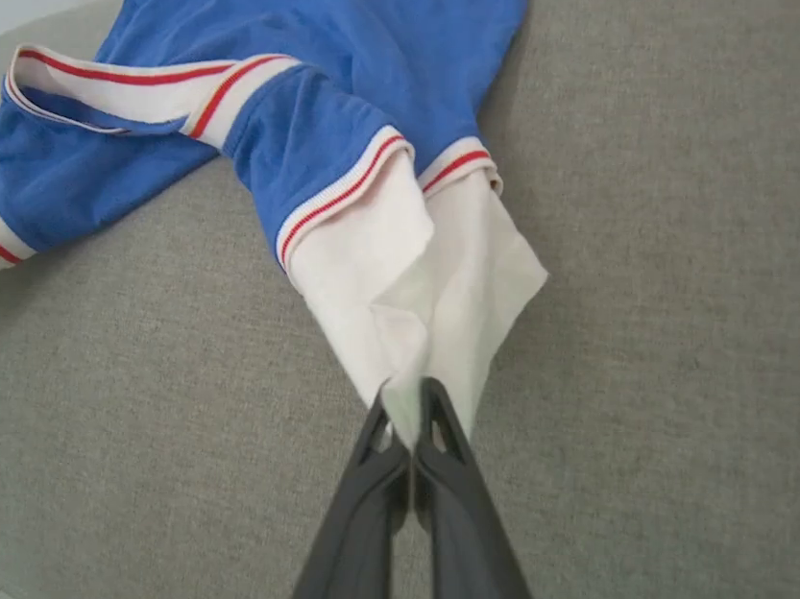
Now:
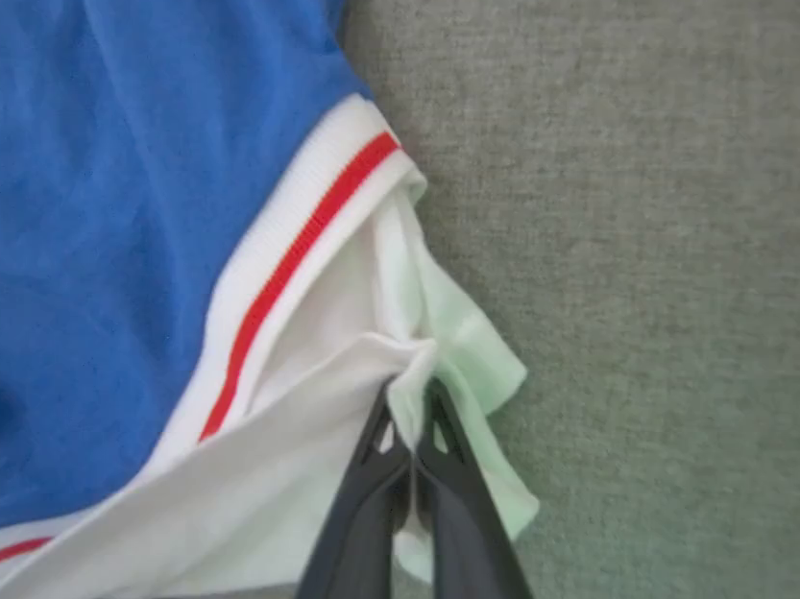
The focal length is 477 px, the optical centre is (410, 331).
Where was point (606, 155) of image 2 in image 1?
[655, 514]
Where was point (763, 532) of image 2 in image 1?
out of view
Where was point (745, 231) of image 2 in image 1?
[746, 582]
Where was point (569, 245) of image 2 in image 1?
[630, 569]
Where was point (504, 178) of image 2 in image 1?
[589, 516]
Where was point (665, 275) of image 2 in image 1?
out of view
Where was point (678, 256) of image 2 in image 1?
[701, 591]
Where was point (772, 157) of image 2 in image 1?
[764, 535]
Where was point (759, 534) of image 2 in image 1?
out of view
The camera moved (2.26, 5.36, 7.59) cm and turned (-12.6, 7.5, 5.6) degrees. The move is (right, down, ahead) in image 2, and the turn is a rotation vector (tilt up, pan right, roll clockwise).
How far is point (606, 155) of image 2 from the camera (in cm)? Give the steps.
Same point in image 1: (655, 514)
Lens distortion: small
With the camera's turn undone = (655, 514) rotated by (12.6, -7.5, -5.6) degrees = (581, 376)
Disparity in y = 376 - 155 = 221 px
Pixels from centre = 376 - 331 = 45 px
Depth = (focal length × move down - pixels from centre × move ahead) / disparity = (477 × 5.36 - 45 × 7.59) / 221 = (2556.72 - 341.55) / 221 = 2215.17 / 221 = 10.0 cm
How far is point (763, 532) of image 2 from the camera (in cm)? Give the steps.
Same point in image 1: out of view, so can't triangulate
Depth by eye ≈ 9.5 cm
